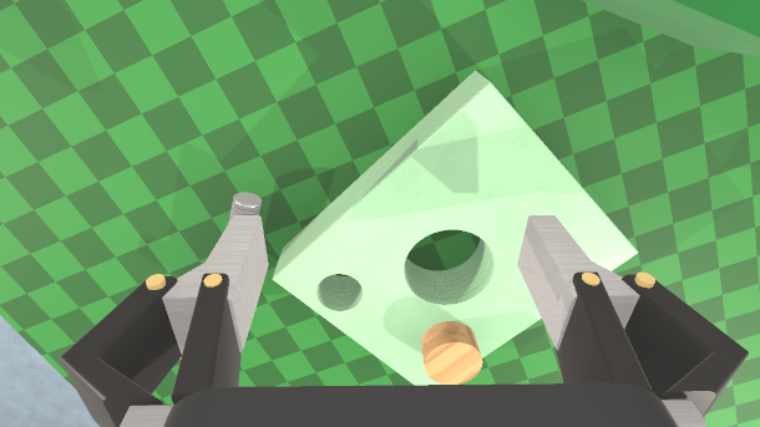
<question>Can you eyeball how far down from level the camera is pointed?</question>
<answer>Approx. 62°.</answer>
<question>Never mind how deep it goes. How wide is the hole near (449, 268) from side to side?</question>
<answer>Approx. 0.04 meters.</answer>
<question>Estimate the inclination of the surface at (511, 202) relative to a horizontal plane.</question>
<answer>Approx. 0°.</answer>
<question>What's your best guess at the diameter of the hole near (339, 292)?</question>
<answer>Approx. 0.02 meters.</answer>
